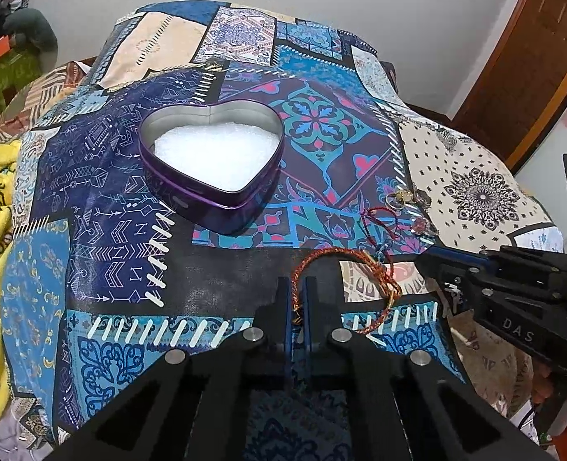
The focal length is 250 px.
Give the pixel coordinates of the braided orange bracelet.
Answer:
(341, 281)

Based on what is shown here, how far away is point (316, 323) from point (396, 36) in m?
1.79

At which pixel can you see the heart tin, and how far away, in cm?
(212, 161), 14.3 cm

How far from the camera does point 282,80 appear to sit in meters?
0.25

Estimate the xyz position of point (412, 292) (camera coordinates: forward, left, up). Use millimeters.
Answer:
(152, -87, -43)

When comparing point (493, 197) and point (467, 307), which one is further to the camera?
point (493, 197)

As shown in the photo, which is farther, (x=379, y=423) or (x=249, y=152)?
(x=249, y=152)

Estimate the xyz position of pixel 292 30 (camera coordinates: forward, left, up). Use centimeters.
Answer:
(52.4, -1.5, 53.5)

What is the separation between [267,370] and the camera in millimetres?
69

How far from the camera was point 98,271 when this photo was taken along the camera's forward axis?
0.395 feet

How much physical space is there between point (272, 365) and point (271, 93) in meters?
0.24

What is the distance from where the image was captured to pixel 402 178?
23.0 cm

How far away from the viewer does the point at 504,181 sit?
0.23 m

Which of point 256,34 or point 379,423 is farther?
point 256,34

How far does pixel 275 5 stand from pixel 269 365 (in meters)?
1.50

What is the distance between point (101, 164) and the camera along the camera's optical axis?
0.486ft

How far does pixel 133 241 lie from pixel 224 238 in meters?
0.06

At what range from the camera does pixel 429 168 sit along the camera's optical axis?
25.5 centimetres

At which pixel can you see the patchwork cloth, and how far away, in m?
[91, 186], 0.141 m

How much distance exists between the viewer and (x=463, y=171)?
26.7cm
